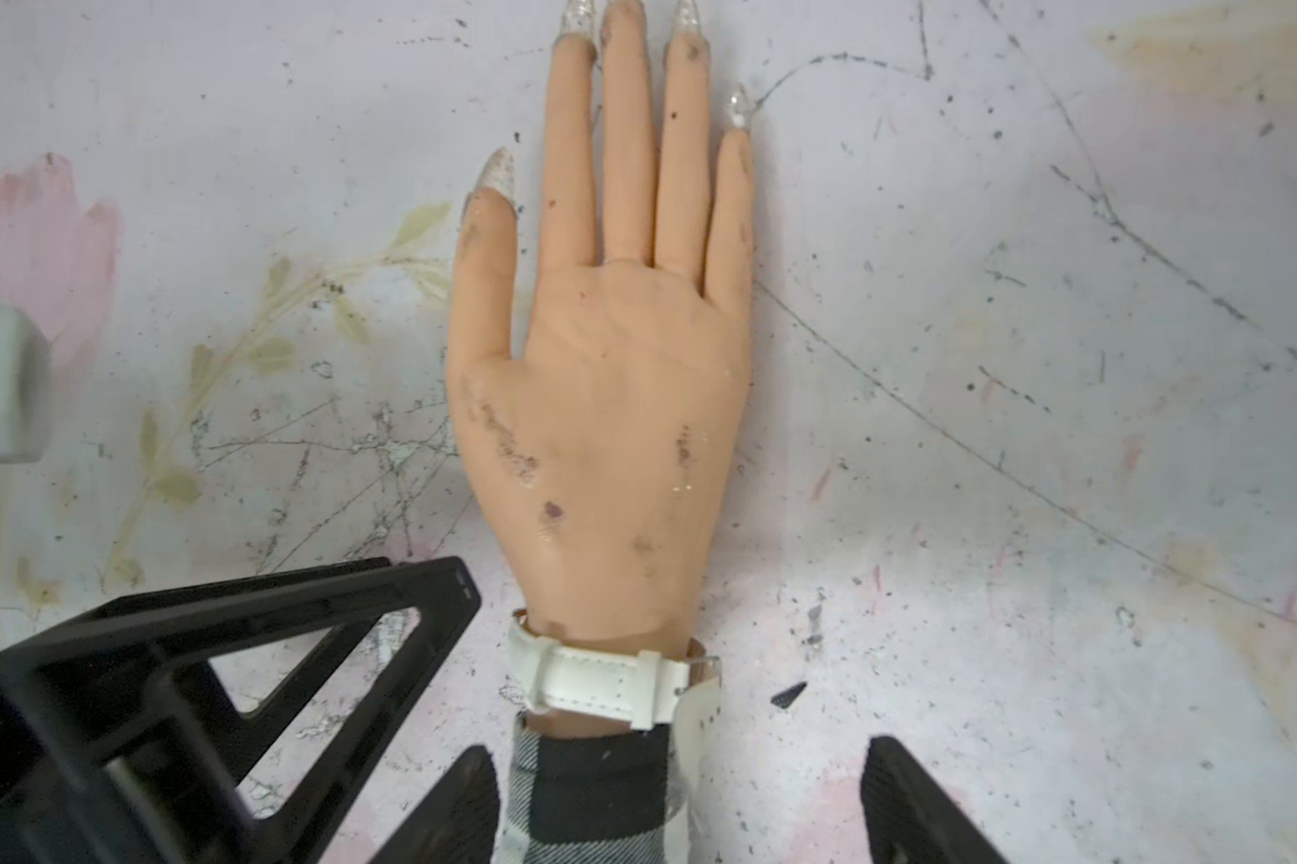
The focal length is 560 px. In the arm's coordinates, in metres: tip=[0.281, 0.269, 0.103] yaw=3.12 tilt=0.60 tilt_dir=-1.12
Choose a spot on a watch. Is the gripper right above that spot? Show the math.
Watch: pixel (592, 680)
Going straight down, the gripper lands at: (758, 644)
Error right in the picture ≈ -0.035 m
Error up in the picture ≈ 0.000 m
Picture right, in the arm's axes = (cos(yaw), sin(yaw)) = (cos(3.12), sin(3.12)) = (-1.000, 0.022)
Picture up, in the arm's axes = (-sin(yaw), cos(yaw)) = (-0.022, -1.000)
Move = error right * picture right + error up * picture up = -0.035 * (-1.000, 0.022) + 0.000 * (-0.022, -1.000) = (0.035, -0.001) m
Goal = tip + move = (0.281, 0.269) + (0.035, -0.001) = (0.316, 0.268) m
Distance to move = sqrt(0.035^2 + (-0.001)^2) = 0.035 m
Lined up (within 0.02 m)? 0.035 >= 0.02, so no
